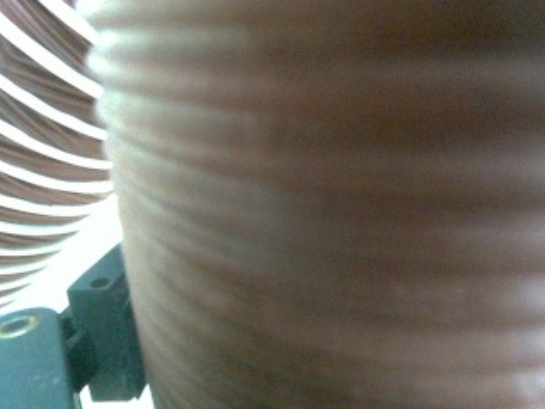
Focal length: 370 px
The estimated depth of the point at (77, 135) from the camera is 13.2 cm.
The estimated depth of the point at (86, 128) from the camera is 13.1 cm.
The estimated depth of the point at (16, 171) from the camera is 13.6 cm.
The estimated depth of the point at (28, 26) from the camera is 10.9 cm.
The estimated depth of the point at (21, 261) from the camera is 17.4 cm.
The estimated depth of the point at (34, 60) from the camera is 11.4 cm.
